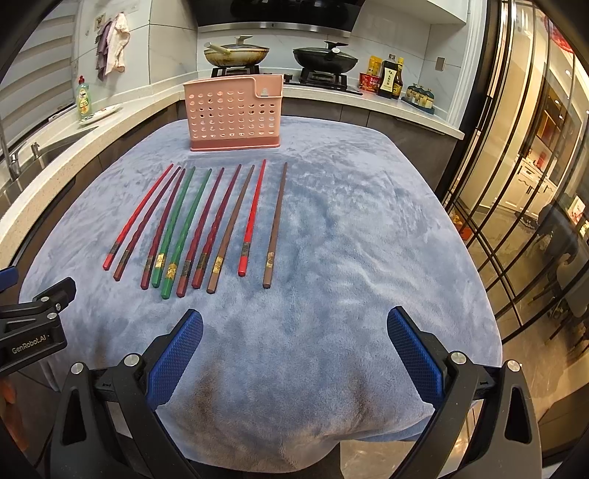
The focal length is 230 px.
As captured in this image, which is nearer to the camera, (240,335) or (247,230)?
(240,335)

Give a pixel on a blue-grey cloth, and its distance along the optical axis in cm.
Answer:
[350, 228], 26.6 cm

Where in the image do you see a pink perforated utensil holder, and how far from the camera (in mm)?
(233,112), 350 mm

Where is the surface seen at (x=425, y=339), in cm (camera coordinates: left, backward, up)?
(-5.4, -7.8, -3.8)

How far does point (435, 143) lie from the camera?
871 mm

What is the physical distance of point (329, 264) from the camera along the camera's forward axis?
0.750ft

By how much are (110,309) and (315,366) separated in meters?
0.201

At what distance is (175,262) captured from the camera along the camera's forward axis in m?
0.209

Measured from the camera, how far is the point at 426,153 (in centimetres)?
91.5

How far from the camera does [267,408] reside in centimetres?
13.3

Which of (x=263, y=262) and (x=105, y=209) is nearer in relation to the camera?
(x=263, y=262)

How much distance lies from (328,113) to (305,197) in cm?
69.8

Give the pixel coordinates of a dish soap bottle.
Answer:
[83,98]

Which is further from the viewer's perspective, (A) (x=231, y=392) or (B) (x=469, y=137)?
(B) (x=469, y=137)

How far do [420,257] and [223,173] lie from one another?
0.310 m

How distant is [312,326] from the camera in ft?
0.598

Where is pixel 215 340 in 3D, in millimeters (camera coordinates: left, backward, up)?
(64, -166, -74)

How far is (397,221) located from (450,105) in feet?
3.665

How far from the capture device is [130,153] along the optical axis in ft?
1.323

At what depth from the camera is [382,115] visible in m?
0.794
